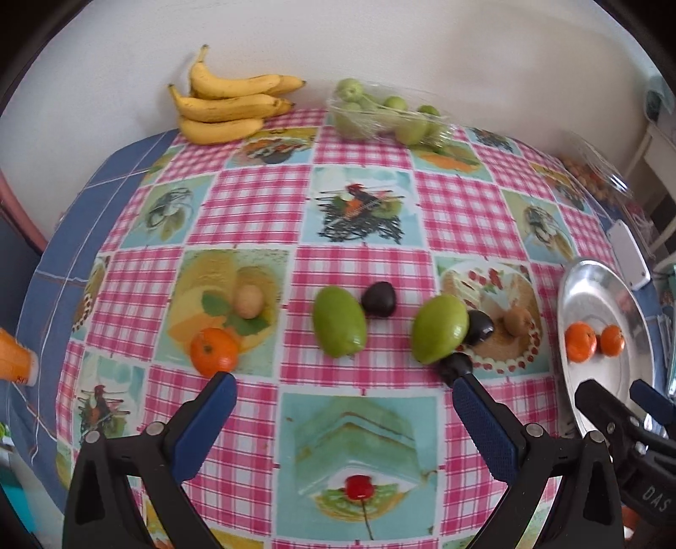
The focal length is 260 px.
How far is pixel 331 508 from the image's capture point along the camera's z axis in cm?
13.4

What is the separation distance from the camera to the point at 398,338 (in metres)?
0.192

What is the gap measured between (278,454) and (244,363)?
71mm

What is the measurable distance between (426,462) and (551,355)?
6.11 inches

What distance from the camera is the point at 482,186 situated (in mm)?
275

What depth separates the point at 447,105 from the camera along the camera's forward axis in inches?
13.39

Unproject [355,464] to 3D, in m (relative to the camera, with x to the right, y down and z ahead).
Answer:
(0.009, 0.113, 0.150)

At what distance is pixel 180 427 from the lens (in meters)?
0.065

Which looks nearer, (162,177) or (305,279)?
(305,279)

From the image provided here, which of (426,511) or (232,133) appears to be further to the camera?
(232,133)

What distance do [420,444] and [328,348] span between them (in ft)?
0.312

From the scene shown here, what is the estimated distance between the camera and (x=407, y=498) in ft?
0.448

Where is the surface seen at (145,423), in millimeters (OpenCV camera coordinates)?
(-165, 105, 151)

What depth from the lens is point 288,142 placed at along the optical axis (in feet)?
1.025

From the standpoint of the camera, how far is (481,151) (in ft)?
1.067

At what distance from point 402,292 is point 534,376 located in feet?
0.472

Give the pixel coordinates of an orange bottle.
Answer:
(14, 356)

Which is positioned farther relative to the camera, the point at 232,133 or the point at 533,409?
the point at 232,133
